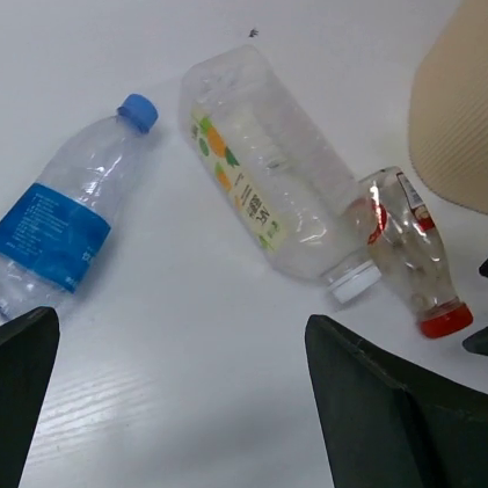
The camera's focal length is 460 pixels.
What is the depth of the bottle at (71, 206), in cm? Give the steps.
Real span ≈ 6.9 cm
Endpoints: (31, 186), (111, 226)
Apparent span = √((111 - 31)² + (226 - 186)²) = 89 px
Distance from the camera = focal length × real span / apparent span = 460 × 6.9 / 89 = 35.7 cm
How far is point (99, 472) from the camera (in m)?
0.335
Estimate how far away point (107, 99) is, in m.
0.441
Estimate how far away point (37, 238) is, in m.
0.343
